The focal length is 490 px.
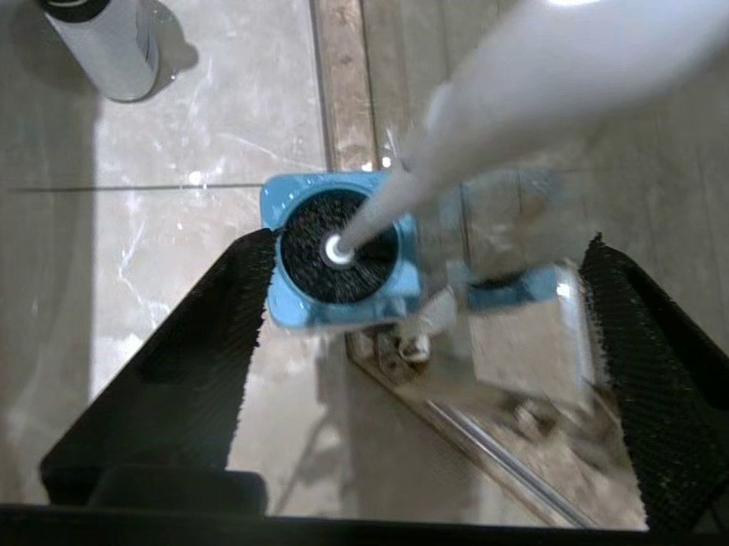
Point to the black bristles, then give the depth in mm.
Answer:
[339, 254], 334 mm

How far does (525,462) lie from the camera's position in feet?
1.549

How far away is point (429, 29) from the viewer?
522 mm

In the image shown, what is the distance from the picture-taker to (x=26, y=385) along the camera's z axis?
44.0 cm

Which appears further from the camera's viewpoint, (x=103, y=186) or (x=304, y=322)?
(x=103, y=186)

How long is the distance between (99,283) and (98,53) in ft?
0.656

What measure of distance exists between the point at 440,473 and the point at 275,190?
1.105 ft

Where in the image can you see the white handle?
(539, 67)

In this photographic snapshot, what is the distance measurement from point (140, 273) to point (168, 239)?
41 millimetres

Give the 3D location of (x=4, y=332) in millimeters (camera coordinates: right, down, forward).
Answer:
(-321, 53, 442)

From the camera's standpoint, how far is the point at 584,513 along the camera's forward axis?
48.7 cm

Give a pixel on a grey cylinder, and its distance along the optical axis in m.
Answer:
(108, 45), 0.400 m

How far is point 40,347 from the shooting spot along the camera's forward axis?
445 mm

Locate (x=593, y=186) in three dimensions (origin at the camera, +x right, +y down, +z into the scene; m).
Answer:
(0.260, -0.099, 0.544)

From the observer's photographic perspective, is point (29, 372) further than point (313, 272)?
Yes

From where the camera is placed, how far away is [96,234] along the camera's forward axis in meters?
0.465

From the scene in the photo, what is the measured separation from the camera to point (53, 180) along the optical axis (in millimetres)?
464

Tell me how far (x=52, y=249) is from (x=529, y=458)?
0.494 m

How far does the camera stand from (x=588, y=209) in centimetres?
54.0
